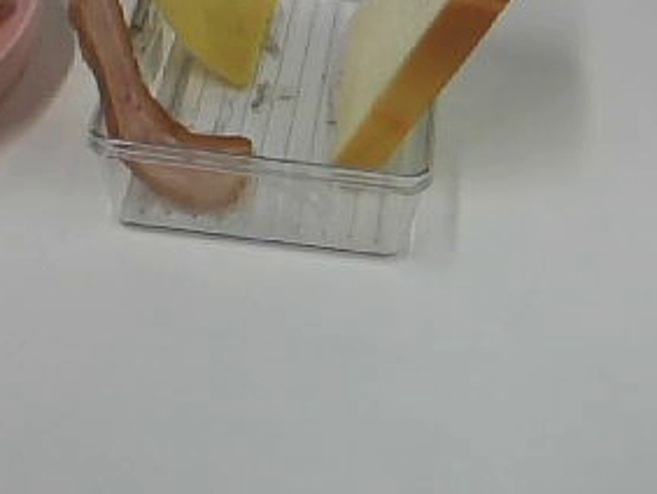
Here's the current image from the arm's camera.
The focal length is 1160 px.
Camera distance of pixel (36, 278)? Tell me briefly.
45.7 cm from the camera.
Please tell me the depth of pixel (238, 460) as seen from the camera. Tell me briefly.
Approximately 40.6 cm.
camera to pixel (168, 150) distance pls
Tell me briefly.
About 44.8 cm.
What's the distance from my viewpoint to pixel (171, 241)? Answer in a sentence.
Its depth is about 47.5 cm.
